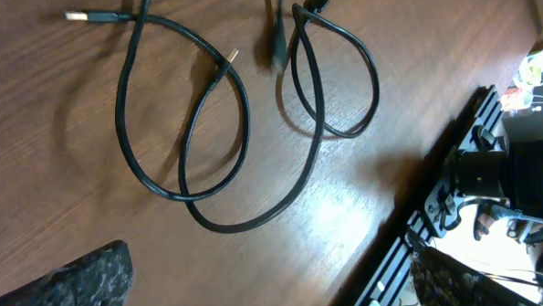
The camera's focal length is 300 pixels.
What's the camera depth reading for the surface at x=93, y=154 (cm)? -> 21.4
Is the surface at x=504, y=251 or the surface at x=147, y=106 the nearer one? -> surface at x=147, y=106
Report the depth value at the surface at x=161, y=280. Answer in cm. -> 23.5
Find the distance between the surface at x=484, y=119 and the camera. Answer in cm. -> 47.6
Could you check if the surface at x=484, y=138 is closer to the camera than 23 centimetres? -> no
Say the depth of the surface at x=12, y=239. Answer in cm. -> 19.0
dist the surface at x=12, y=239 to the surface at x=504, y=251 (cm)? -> 312.3
